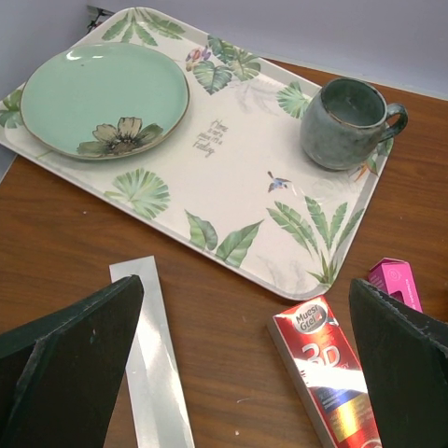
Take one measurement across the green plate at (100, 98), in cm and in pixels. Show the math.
Physical span ≈ 19.7 cm
Edge pixels: (19, 108), (189, 95)
Span in pixels = √((189 − 19)² + (108 − 95)²) = 170 px
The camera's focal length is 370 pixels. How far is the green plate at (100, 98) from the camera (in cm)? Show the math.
Distance from the camera = focal length × physical span ÷ span in pixels = 370 × 19.7 ÷ 170 = 42.9 cm
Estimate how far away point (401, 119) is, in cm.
45.4
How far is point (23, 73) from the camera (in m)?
0.47
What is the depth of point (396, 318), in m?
0.10
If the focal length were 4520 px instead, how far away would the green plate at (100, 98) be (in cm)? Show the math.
Distance from the camera = focal length × physical span ÷ span in pixels = 4520 × 19.7 ÷ 170 = 523.8 cm
